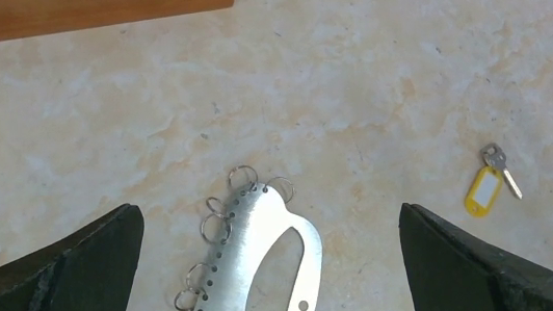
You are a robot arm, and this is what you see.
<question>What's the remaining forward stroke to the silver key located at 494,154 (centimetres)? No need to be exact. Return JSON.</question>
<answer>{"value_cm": 18}</answer>
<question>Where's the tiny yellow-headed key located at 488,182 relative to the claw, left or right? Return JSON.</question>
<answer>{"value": "right"}</answer>
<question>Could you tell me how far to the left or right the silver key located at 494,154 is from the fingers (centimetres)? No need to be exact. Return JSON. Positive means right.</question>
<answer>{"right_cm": 20}</answer>
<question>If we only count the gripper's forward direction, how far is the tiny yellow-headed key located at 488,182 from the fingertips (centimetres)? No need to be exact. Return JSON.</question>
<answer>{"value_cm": 15}</answer>
